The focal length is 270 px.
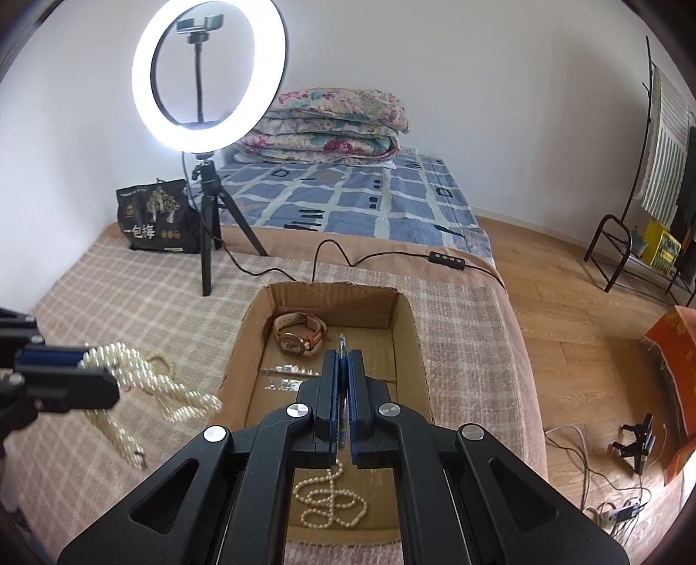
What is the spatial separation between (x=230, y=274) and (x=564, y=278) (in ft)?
4.729

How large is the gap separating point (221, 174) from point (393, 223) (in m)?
0.753

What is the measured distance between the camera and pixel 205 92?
2.432 ft

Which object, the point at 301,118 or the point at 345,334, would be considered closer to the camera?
the point at 345,334

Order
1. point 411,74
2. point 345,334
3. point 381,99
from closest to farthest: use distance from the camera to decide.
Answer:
point 345,334, point 381,99, point 411,74

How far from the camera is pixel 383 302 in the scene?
0.317 metres

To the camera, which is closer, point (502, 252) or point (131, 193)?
point (131, 193)

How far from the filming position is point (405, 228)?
58.5 cm

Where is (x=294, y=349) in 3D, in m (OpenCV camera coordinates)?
(-0.053, 0.067, 0.290)

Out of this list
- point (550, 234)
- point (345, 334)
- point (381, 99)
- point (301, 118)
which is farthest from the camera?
point (550, 234)

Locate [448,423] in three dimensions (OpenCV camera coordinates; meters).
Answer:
(0.110, 0.140, 0.236)

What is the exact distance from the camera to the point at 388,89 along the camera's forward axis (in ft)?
3.624

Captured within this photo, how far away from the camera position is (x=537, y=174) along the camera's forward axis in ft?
3.837

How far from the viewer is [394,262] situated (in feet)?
1.493

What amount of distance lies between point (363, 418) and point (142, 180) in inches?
36.42

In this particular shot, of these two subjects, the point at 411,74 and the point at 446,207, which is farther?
the point at 411,74

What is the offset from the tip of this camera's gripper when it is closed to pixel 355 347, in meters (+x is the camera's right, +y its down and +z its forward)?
(0.014, 0.033, 0.182)

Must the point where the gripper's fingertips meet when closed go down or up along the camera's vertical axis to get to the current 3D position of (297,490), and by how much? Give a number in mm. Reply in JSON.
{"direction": "down", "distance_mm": 136}

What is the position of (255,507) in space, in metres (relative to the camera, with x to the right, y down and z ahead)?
(-0.018, 0.046, 0.040)

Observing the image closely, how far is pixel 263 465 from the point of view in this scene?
5.3 centimetres

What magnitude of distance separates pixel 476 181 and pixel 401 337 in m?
1.427

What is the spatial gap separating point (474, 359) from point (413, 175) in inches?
33.36

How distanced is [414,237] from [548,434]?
2.104 feet

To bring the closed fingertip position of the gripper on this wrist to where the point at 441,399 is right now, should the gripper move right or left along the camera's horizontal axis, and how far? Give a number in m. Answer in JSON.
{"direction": "right", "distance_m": 0.106}

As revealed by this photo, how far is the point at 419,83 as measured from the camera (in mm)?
1045

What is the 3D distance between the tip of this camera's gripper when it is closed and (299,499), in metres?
0.153

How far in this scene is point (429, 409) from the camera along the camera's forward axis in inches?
7.60
